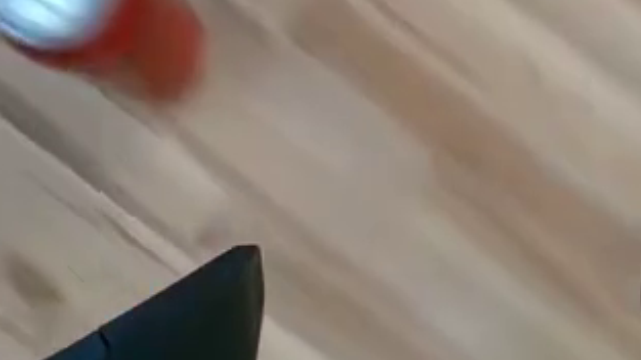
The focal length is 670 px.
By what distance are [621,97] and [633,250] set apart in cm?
8.8

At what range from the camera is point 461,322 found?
370 millimetres

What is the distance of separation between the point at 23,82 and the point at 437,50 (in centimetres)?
23.6

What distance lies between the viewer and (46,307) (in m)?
0.397

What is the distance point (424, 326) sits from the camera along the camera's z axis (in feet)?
1.223

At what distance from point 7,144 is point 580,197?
32.6cm

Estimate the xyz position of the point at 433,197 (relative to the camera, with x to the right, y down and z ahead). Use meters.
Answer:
(0.065, 0.010, 0.372)

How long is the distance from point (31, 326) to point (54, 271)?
0.110ft

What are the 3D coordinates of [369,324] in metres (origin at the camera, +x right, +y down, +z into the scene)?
(0.029, 0.081, 0.376)

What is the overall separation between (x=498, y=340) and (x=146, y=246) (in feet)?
0.675

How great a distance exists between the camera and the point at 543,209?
0.364 meters

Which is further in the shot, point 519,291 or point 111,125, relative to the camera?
point 111,125

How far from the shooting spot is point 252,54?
38.3 centimetres

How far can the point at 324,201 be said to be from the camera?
1.243ft

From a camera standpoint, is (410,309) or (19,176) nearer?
(410,309)

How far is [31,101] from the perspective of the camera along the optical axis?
0.398 meters

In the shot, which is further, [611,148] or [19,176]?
[19,176]

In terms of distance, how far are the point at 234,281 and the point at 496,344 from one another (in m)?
0.308

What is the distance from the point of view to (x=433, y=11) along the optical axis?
0.371 metres

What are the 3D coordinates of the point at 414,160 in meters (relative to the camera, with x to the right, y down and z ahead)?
(0.054, -0.011, 0.373)

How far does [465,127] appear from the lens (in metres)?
0.369
